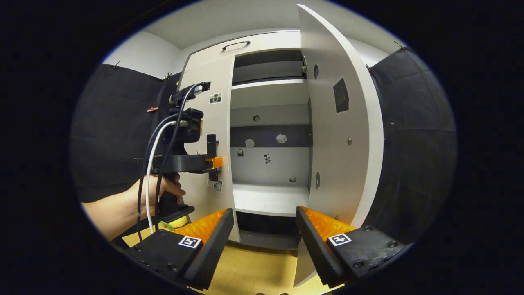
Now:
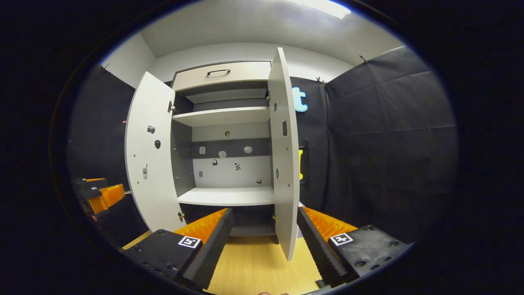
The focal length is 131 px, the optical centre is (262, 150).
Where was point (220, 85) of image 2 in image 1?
[239, 58]
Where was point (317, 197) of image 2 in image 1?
hidden
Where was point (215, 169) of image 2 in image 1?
[241, 161]
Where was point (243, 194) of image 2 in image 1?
[272, 193]
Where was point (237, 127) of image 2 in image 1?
[268, 111]
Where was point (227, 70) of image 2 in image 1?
[246, 42]
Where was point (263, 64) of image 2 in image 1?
[291, 33]
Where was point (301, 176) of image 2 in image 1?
hidden
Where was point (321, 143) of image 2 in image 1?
hidden
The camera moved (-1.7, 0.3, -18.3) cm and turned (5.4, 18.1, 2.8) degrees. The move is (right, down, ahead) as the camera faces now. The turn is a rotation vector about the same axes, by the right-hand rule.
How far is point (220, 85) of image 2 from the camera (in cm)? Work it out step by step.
In image 1: (239, 58)
Lens distortion: too large to triangulate
Depth by eye ~ 56.2 cm
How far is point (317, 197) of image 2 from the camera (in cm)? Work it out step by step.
In image 1: hidden, so can't triangulate
Depth by eye ~ 111.9 cm
